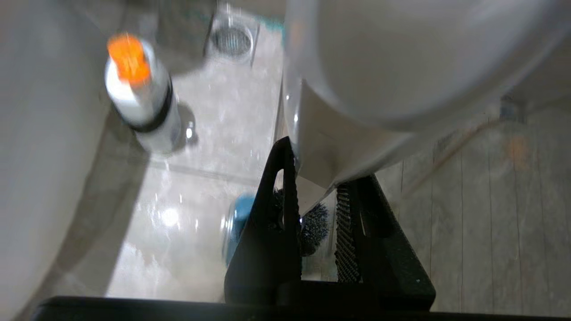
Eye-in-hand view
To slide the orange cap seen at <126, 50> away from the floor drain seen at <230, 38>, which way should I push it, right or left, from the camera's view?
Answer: left
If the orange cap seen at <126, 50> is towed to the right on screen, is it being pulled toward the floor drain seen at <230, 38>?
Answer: yes
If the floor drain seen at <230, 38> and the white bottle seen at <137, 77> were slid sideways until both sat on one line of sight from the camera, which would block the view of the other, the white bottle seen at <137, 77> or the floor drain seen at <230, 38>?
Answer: the white bottle
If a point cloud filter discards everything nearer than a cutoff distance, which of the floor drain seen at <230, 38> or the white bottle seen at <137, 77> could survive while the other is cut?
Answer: the floor drain
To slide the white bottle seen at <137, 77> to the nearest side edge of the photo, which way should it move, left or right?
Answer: left
